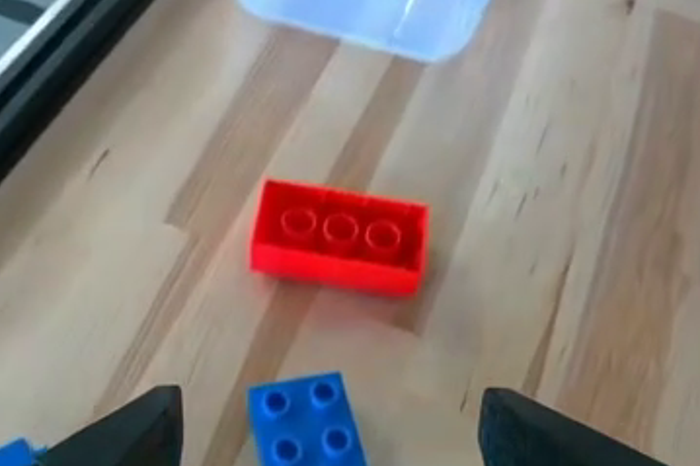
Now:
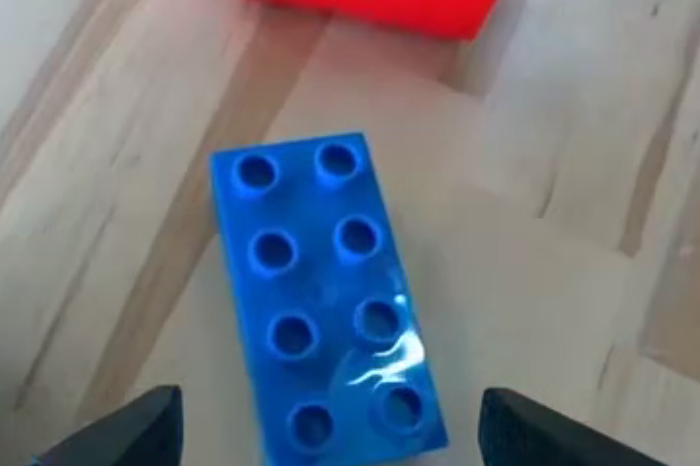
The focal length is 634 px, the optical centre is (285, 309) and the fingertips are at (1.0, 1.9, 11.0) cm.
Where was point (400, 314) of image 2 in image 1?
out of view
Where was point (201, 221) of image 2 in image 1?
[240, 425]
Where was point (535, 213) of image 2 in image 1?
[457, 409]
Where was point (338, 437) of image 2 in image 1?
out of view
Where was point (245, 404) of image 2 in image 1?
out of view
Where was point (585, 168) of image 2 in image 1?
[491, 376]
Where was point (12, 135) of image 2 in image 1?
[125, 368]
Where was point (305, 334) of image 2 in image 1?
out of view
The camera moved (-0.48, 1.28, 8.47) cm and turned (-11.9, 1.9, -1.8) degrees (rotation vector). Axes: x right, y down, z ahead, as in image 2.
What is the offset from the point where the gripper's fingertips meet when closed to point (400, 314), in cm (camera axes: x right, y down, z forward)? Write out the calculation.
Same point in image 1: out of view, so can't triangulate
Estimated depth ≈ 11.2 cm
Right of the camera = (x - centre x) × depth / focal length = (400 - 285) × 11.2 / 634 = 2.0 cm
Down from the camera = (y - centre y) × depth / focal length = (314 - 309) × 11.2 / 634 = 0.1 cm
From the fingertips = (right, down, depth) - fingertips = (2.0, 0.1, 11.2) - (1.0, 1.9, 11.0) = (1.0, -1.8, 0.2) cm
Between the fingers? maybe
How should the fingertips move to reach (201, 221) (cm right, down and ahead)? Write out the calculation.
Same point in image 1: (240, 425)
Lens distortion: small
Corrected for the turn = (240, 425) rotated by (11.9, -1.9, 1.8) degrees = (218, 290)
Shift in y = 290 - 221 = 69 px
Pixels from centre = 290 - 309 = -19 px
Depth = (focal length × move down - pixels from centre × move ahead) / shift = (634 × 1.28 - (-19) × 8.47) / 69 = (811.52 - (-160.93)) / 69 = 972.45 / 69 = 14.1 cm
Right of the camera = (x - centre x) × depth / focal length = (201 - 285) × 14.1 / 634 = -1.9 cm
Down from the camera = (y - centre y) × depth / focal length = (221 - 309) × 14.1 / 634 = -2.0 cm
From the fingertips = (right, down, depth) - fingertips = (-1.9, -2.0, 14.1) - (1.0, 1.9, 11.0) = (-2.9, -3.9, 3.1) cm
Between the fingers? no
